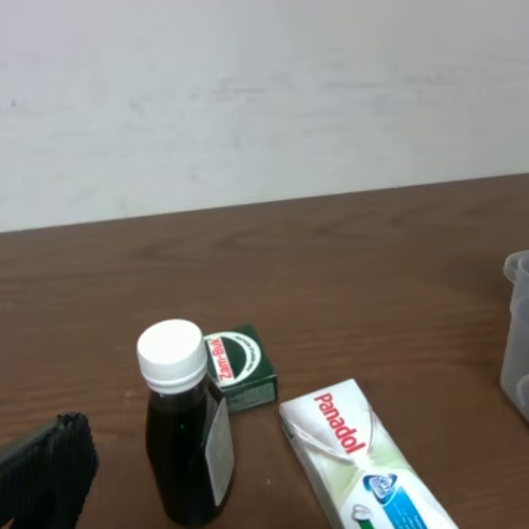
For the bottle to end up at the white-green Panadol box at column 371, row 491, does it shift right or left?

Right.

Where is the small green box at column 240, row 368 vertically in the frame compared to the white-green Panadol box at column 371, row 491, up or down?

Up.

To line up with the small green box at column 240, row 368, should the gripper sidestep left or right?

Left.

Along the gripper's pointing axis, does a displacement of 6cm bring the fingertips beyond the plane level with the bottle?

No.

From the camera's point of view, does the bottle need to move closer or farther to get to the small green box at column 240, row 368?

Farther.

